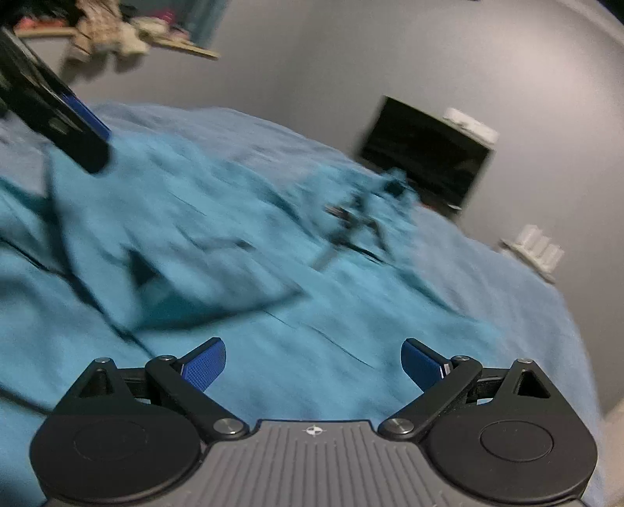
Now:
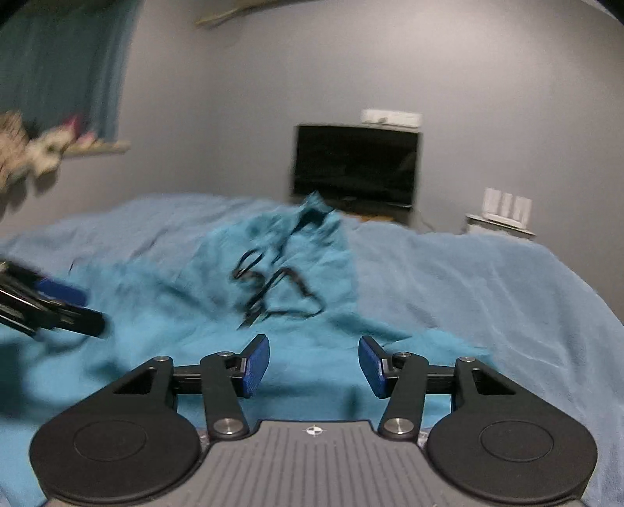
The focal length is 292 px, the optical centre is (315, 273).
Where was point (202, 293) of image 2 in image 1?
[305, 213]
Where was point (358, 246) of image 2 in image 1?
[415, 225]
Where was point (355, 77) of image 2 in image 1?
[453, 75]
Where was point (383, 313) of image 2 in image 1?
[430, 282]
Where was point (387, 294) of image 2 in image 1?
[434, 271]
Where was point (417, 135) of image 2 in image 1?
[488, 151]
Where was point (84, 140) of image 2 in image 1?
[175, 37]
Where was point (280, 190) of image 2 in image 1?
[349, 148]
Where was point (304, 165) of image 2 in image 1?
[378, 134]
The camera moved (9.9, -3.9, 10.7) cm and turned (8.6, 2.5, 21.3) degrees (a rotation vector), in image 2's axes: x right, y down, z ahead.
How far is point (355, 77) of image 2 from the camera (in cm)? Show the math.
Same point in image 1: (453, 75)
Lens distortion: too large to triangulate
Depth ≈ 169.4 cm
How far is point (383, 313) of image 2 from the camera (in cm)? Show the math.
Same point in image 1: (430, 282)
Lens distortion: too large to triangulate
Depth ≈ 41.0 cm
